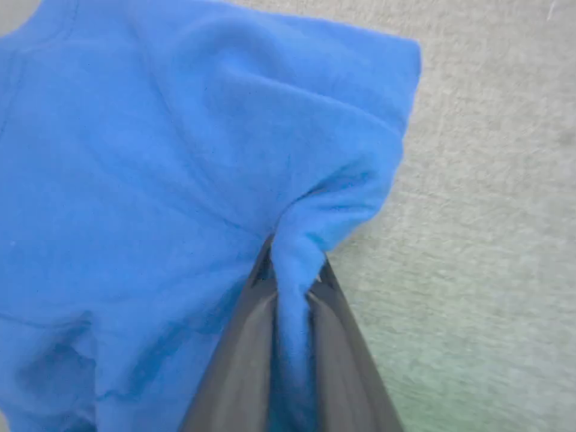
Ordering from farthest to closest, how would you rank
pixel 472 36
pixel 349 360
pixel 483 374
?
pixel 472 36 > pixel 483 374 > pixel 349 360

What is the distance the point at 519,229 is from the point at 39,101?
21.4 cm

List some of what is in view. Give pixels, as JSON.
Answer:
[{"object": "garment", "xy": [137, 149]}]

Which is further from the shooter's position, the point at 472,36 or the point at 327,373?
the point at 472,36

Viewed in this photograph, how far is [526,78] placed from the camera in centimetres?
12.1

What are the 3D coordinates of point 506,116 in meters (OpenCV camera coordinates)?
(0.087, -0.039, 0.117)

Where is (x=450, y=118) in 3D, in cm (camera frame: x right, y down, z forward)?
(6.6, -4.0, 12.1)

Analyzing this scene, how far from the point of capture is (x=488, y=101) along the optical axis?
121 millimetres

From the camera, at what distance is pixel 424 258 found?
4.22 inches

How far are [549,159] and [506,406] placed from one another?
8.8 centimetres

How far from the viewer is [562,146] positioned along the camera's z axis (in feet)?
0.36

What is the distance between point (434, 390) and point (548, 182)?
0.08m

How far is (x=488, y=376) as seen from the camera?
0.310 feet

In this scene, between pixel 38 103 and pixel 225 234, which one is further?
pixel 38 103

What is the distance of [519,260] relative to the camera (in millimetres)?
102

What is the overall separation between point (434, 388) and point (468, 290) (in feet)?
0.11

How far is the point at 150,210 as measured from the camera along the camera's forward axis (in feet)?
0.38

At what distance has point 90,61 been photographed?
0.14 meters
